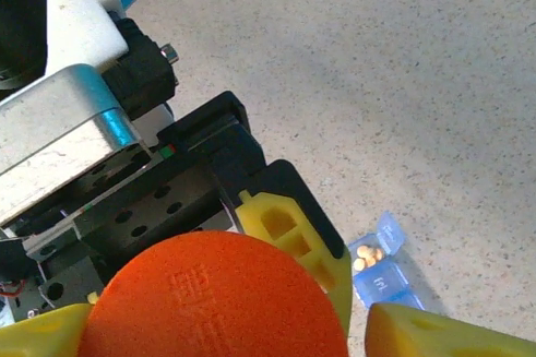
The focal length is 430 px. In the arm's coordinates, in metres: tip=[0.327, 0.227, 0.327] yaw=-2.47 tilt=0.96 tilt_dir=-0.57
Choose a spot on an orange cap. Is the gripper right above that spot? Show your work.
Orange cap: at (215, 330)
Where the gripper would land: (233, 324)
Gap right in the image ≈ 0.005 m, ignoring height (the point only appears left of the landing spot because of the viewpoint)
Gap up in the image ≈ -0.002 m
Image right, in the arm's axes = (cos(yaw), sin(yaw)) = (cos(-2.47), sin(-2.47)) = (-0.783, -0.622)
Image up, in the arm's axes = (-sin(yaw), cos(yaw)) = (0.622, -0.783)
Move = gap right × image right + gap up × image up = 0.005 × (-0.783, -0.622) + (-0.002) × (0.622, -0.783) = (-0.005, -0.002) m
New position = tip + move = (0.327, 0.227) + (-0.005, -0.002) = (0.322, 0.225) m
Distance to move = √((-0.005)² + (-0.002)²) = 0.005 m
Lined up (within 0.02 m)? 0.005 < 0.02, so yes
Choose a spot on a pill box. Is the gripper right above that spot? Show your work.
Pill box: at (380, 281)
Where the gripper would land: (233, 324)
Gap right in the image ≈ 0.000 m
Gap up in the image ≈ 0.054 m
Image right, in the arm's axes = (cos(yaw), sin(yaw)) = (cos(-2.47), sin(-2.47)) = (-0.783, -0.622)
Image up, in the arm's axes = (-sin(yaw), cos(yaw)) = (0.622, -0.783)
Move = gap right × image right + gap up × image up = 0.000 × (-0.783, -0.622) + 0.054 × (0.622, -0.783) = (0.034, -0.042) m
New position = tip + move = (0.327, 0.227) + (0.034, -0.042) = (0.361, 0.185) m
Distance to move = √(0.034² + (-0.042)²) = 0.054 m
Lined up (within 0.02 m)? 0.054 ≥ 0.02, so no
